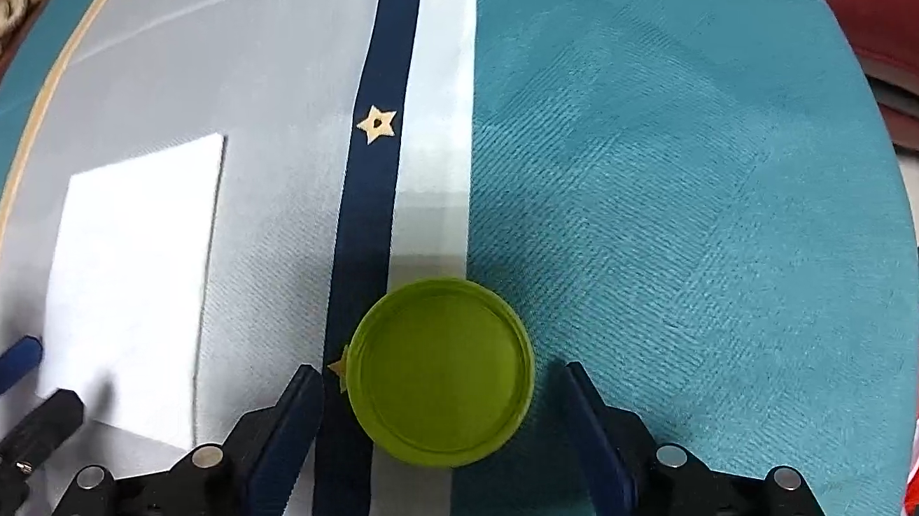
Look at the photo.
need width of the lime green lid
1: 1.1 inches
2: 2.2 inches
2

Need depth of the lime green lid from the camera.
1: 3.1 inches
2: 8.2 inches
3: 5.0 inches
3

